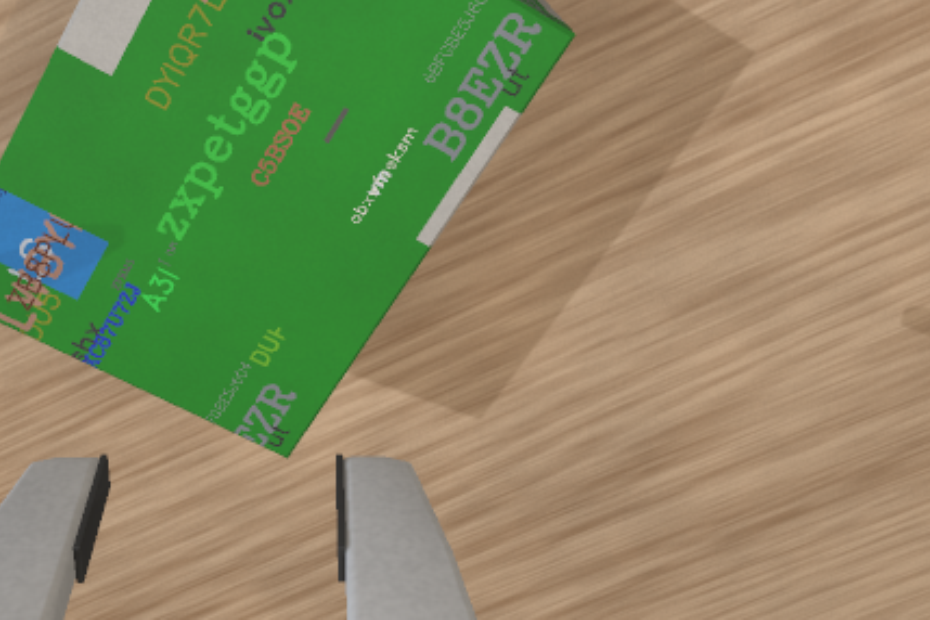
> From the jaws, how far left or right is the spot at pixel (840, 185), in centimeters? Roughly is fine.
13 centimeters to the right
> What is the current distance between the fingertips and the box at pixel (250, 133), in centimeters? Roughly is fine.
10 centimeters
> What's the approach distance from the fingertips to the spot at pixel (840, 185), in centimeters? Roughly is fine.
14 centimeters
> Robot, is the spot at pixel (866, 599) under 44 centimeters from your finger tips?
Yes
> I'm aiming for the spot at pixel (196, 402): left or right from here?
Left
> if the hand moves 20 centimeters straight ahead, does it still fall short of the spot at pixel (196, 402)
No
